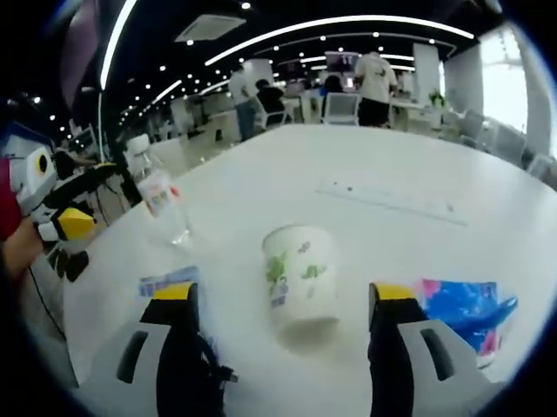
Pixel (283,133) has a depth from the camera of 30.6 inches.
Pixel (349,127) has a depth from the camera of 29.9 inches.
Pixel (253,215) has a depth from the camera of 11.6 inches.
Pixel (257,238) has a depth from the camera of 9.7 inches.
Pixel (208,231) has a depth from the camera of 10.9 inches.
